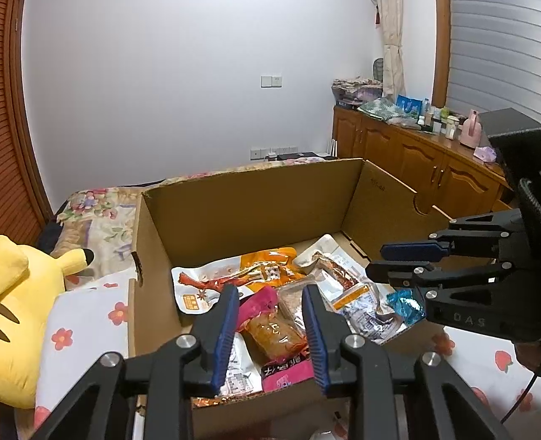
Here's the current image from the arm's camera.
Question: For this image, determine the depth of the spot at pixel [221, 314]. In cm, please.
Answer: 9.8 cm or so.

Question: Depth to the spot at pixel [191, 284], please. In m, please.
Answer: I'd estimate 0.286 m.

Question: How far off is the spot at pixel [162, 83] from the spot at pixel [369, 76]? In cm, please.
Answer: Roughly 177.4 cm in a straight line.

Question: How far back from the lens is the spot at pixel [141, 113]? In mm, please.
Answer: Roughly 1591 mm.

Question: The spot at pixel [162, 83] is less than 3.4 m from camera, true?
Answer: yep

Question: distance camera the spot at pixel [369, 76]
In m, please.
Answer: Approximately 1.998 m.

